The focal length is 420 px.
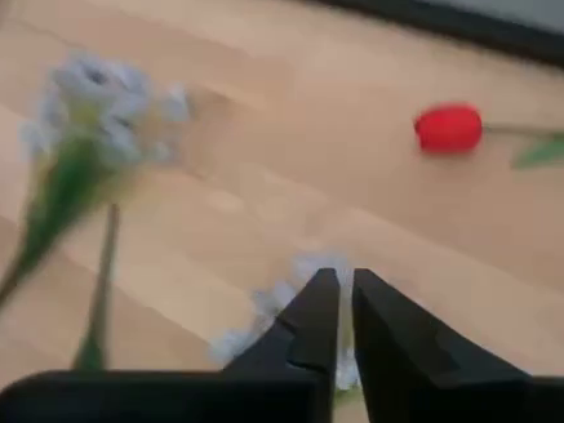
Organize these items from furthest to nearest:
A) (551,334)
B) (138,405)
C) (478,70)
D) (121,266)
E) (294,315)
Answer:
(121,266)
(478,70)
(551,334)
(294,315)
(138,405)

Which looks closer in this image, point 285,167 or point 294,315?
point 294,315

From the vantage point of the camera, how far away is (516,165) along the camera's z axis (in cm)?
28.6

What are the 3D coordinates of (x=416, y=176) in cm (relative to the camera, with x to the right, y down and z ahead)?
(10.0, -2.6, 30.4)

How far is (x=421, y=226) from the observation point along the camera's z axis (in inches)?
11.58

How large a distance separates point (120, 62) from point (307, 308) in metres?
0.403

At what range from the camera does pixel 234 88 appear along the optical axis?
1.206 feet

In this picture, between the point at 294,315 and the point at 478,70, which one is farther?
the point at 478,70

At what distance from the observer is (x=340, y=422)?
0.905ft

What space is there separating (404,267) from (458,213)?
55mm

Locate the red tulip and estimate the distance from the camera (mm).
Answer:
[448,129], 281 mm

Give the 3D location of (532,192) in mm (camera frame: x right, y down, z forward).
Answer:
(175, -13, 279)

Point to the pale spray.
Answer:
(306,274)

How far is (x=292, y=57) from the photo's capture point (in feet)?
1.180

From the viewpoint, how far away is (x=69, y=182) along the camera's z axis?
1.205ft

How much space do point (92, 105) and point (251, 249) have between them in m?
0.175

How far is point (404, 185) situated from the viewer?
305 mm

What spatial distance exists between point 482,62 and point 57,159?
35.5cm

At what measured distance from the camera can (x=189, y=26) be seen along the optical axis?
1.311 ft
